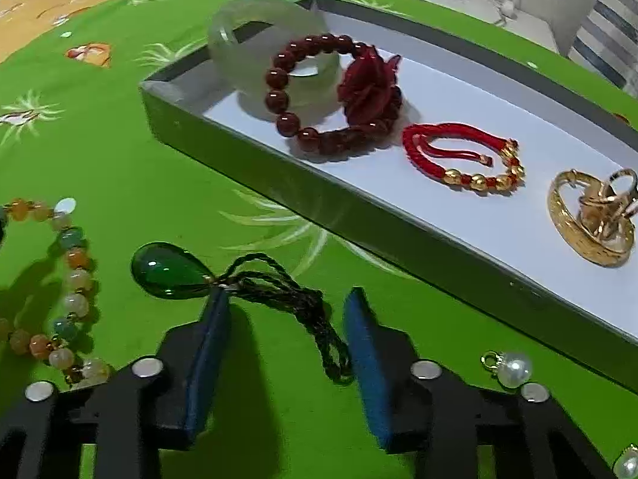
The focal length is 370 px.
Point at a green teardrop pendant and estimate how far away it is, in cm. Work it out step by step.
Location: (163, 269)
Edges: (162, 297), (180, 247)
Apparent size = √((180 - 162)² + (297 - 247)²) = 53 px
True size ≈ 2.0 cm
Distance = focal length × true size / apparent size = 370 × 2.0 / 53 = 14.0 cm
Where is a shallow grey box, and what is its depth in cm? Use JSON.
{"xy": [339, 207], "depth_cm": 13.3}
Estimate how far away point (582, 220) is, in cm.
14.5
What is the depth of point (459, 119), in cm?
19.8
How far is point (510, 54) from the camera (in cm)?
27.6
